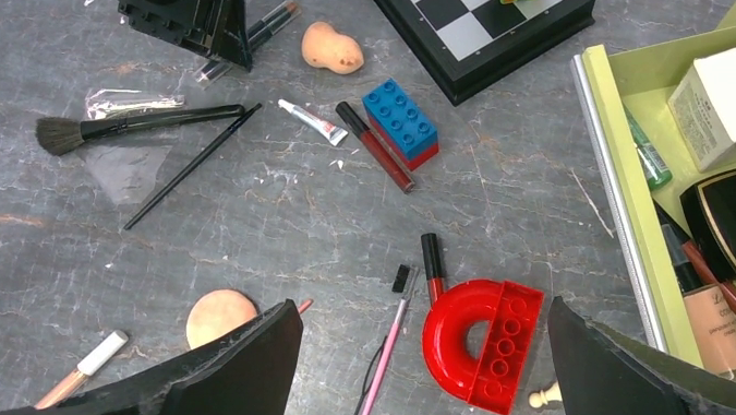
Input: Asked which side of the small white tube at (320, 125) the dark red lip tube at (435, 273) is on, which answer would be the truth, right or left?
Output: right
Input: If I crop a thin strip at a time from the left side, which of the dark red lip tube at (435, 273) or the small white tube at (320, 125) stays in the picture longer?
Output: the dark red lip tube
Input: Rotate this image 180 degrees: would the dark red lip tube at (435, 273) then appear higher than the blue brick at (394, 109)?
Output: yes
